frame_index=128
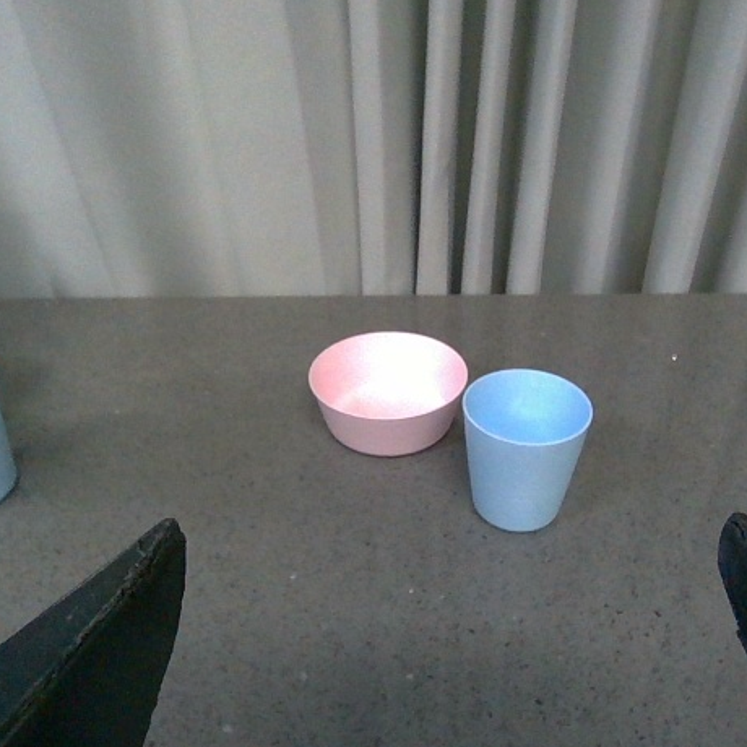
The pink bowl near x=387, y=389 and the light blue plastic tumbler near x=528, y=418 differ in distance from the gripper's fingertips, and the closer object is the light blue plastic tumbler.
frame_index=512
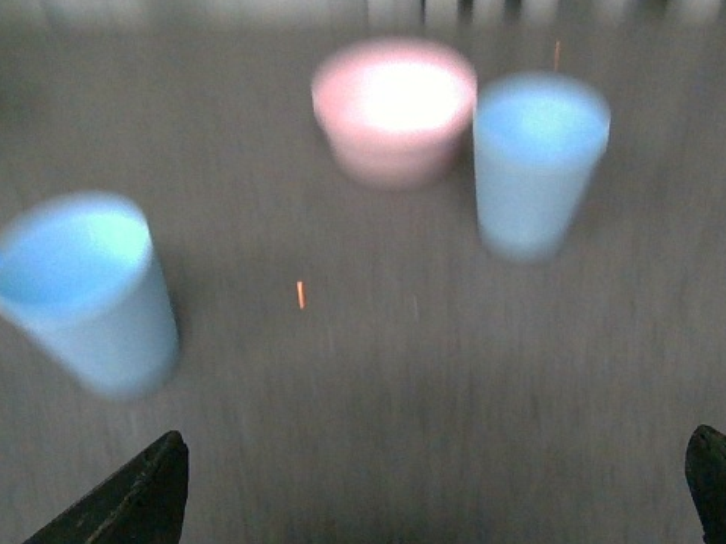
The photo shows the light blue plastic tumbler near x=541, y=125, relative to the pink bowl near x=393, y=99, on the right.
